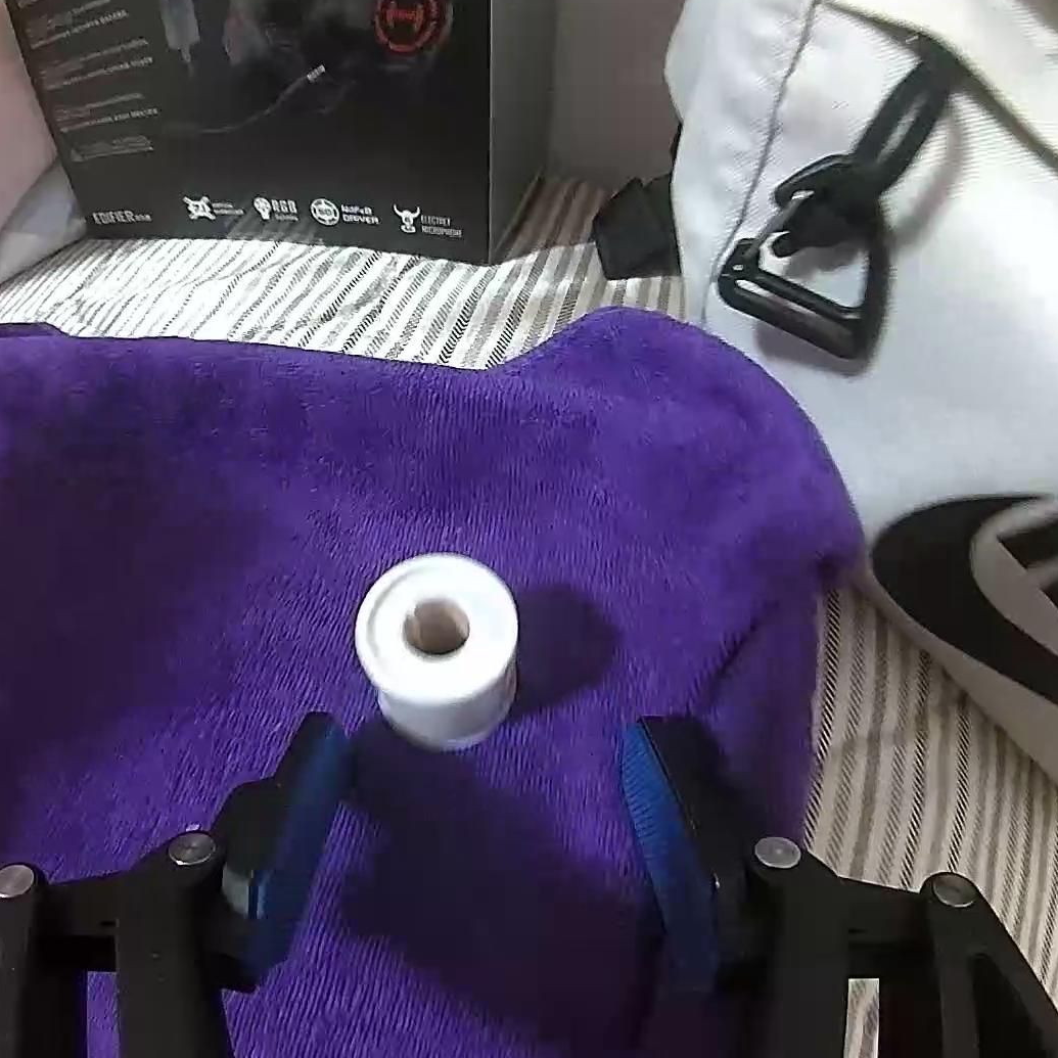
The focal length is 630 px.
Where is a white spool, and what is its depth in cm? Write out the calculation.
Position in the image: (435, 650)
Endpoints: (357, 652), (515, 652)
Apparent span = 515 - 357 = 158 px
Actual span ≈ 2.8 cm
Distance from the camera = focal length × actual span / apparent span = 630 × 2.8 / 158 = 11.2 cm
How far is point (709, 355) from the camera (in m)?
0.127
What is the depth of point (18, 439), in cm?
16.4
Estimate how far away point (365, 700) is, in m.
0.134
